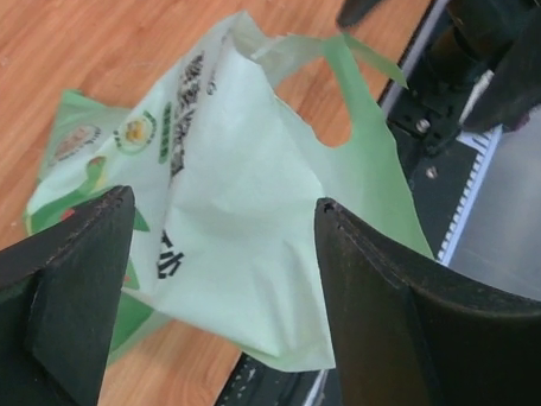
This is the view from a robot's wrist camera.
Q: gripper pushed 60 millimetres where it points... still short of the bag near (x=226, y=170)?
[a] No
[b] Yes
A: [b]
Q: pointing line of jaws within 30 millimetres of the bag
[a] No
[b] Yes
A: [a]
